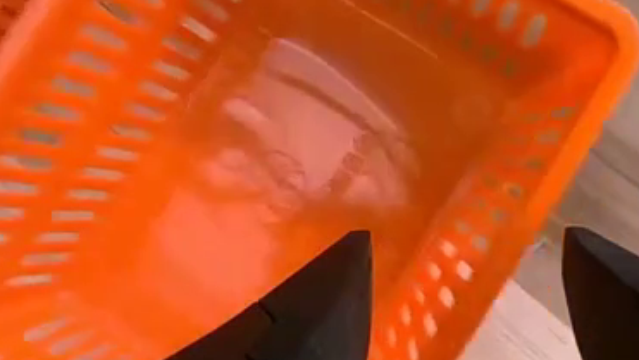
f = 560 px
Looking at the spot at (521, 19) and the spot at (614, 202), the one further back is the spot at (614, 202).
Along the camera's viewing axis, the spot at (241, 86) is 180 millimetres out.
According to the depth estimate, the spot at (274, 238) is 178 millimetres from the camera.
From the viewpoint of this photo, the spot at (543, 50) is 125 millimetres away.
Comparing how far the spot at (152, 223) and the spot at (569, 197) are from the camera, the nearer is the spot at (569, 197).
